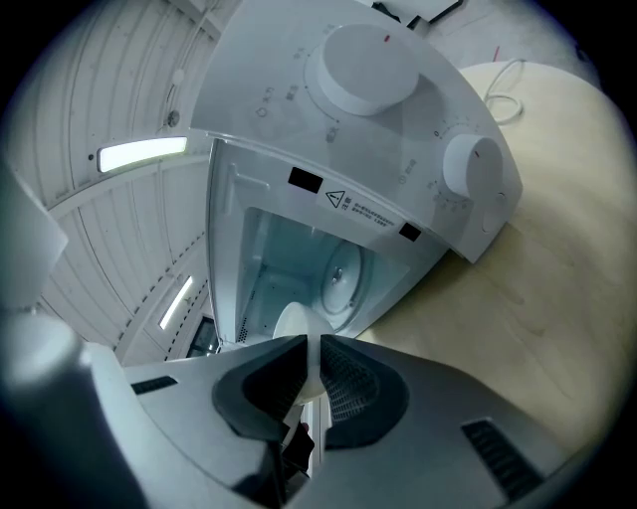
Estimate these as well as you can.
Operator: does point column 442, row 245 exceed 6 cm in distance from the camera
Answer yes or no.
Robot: yes
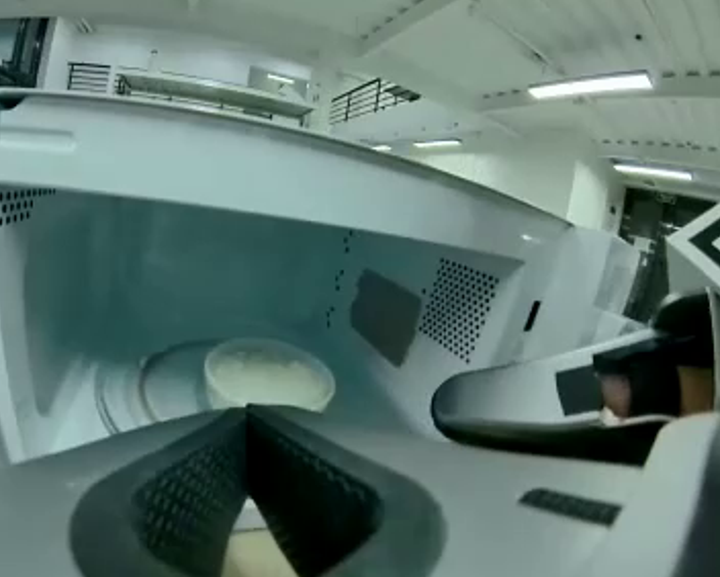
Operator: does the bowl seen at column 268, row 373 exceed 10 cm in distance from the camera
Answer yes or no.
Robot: yes
